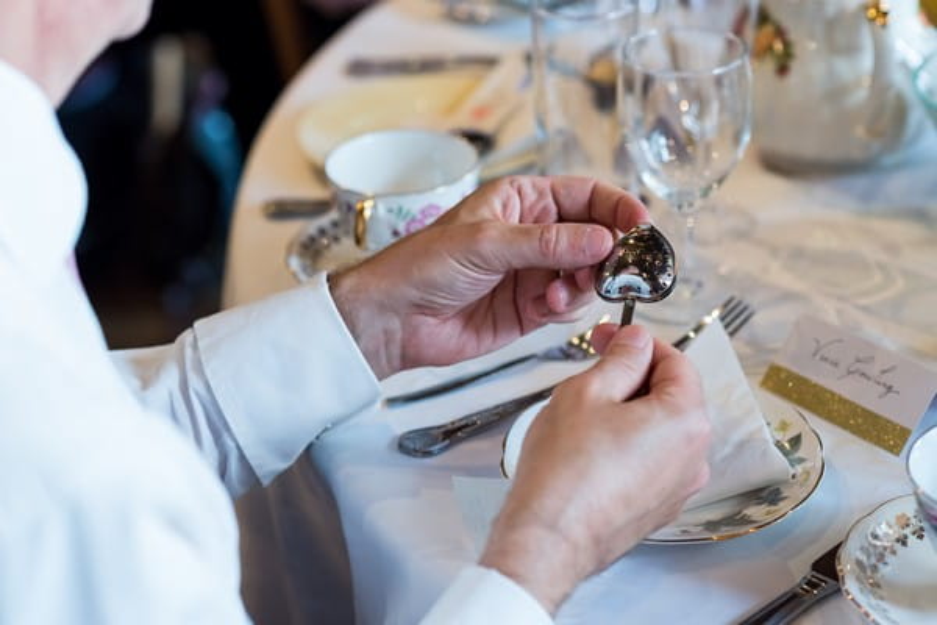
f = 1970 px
- Planning a pinch grasp: is the wine glass @ <684, 132> narrower than the 4.6 centimeters finger gap? Reply YES or NO.
- NO.
- Please, the length of the fork @ <513, 408>?
- 19.8 centimeters.
- How far does the wine glass @ <684, 132> extend at its longest?
- 17.1 centimeters.
- Distance of the wine glass @ <684, 132> from the lens?
- 116.7 centimeters.
- Give the depth of the fork @ <513, 408> relative to the camera.
- 104.2 centimeters.
